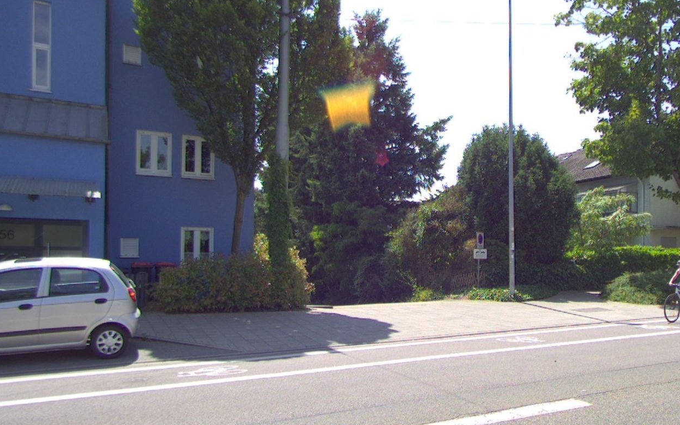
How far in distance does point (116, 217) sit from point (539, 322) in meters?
12.0

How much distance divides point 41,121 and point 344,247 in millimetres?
21164

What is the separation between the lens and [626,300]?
16.4 metres

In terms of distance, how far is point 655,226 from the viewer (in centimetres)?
3068

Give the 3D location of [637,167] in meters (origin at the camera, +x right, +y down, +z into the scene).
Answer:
(12.11, -1.78, 20.94)

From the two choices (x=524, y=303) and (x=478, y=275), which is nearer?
(x=524, y=303)

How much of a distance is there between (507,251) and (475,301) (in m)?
2.56

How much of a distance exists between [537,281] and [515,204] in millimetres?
3018

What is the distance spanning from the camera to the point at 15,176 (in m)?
13.1

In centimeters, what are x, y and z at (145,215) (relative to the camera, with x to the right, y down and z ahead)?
(-568, 11, 1663)

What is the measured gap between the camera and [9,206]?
13100 millimetres

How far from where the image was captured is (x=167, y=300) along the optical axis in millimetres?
13102

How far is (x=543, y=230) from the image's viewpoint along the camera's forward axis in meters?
20.4

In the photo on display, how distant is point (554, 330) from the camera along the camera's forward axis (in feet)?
34.2

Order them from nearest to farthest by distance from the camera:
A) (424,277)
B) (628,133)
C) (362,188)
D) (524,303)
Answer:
(524,303), (628,133), (424,277), (362,188)

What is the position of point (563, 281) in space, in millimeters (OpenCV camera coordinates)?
(9197, 2725, 21299)

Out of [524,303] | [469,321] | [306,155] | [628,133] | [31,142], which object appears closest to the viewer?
[469,321]

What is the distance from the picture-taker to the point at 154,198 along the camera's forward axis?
1672cm

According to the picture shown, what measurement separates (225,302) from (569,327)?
8099 millimetres

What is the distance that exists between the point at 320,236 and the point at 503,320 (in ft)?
79.9

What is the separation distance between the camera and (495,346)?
8578 mm

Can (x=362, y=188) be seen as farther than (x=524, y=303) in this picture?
Yes
